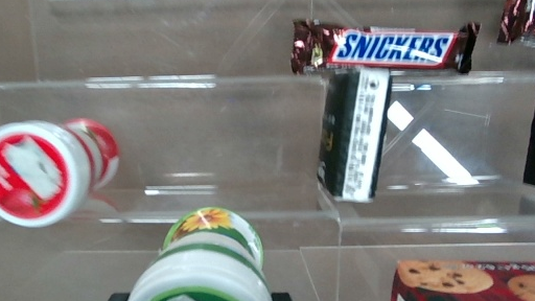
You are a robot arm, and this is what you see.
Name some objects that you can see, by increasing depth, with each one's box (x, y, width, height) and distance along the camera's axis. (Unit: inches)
1. black box: [318, 68, 74, 134], 8.8 in
2. Snickers bar: [292, 20, 188, 54], 12.4 in

